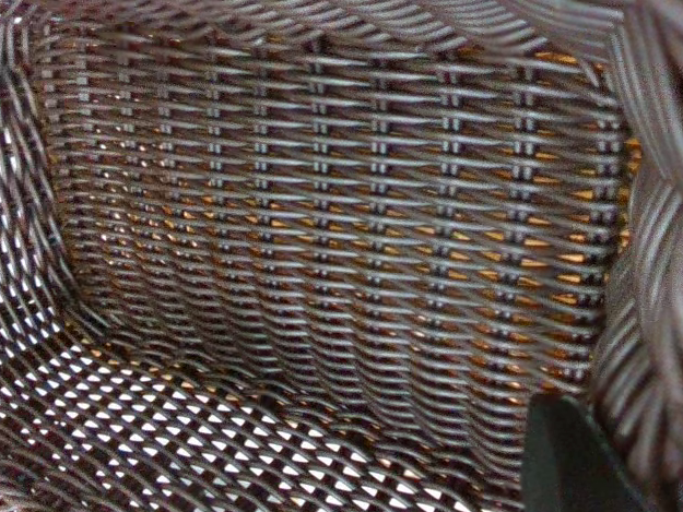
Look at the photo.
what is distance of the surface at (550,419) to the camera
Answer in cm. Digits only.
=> 11.2
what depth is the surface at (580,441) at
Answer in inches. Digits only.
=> 4.1
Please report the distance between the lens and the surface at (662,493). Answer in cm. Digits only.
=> 11.0
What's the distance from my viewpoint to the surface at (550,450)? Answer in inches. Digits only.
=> 4.0
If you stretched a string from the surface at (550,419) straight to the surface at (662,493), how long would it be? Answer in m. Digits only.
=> 0.022
